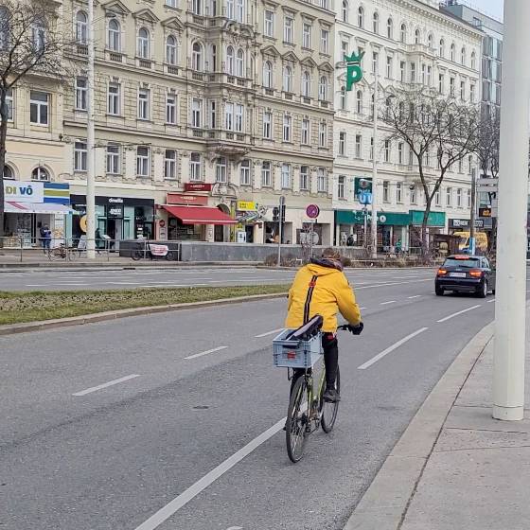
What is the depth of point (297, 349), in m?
6.645
